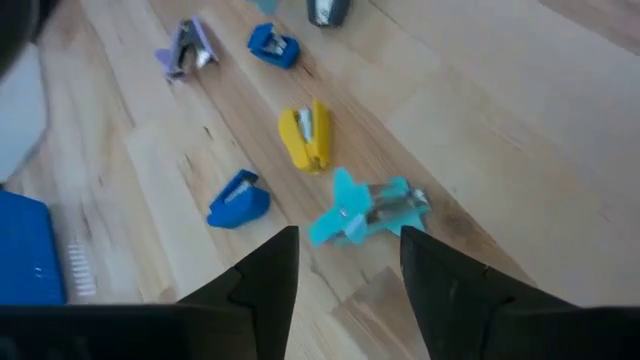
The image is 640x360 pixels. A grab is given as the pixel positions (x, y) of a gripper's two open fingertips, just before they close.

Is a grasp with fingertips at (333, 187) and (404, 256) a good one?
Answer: Yes

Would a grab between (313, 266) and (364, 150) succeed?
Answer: Yes

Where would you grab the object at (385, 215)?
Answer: [[359, 272], [373, 156]]

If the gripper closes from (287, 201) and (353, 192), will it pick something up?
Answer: No

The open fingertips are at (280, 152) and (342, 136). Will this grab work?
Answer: Yes

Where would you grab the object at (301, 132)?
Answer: [[277, 156], [348, 131]]

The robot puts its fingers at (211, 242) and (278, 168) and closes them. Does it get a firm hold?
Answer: Yes

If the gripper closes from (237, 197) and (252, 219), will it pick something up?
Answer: No

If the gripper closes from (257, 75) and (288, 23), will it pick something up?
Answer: Yes

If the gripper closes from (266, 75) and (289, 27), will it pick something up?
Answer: Yes

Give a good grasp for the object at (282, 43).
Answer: [[264, 79], [291, 23]]

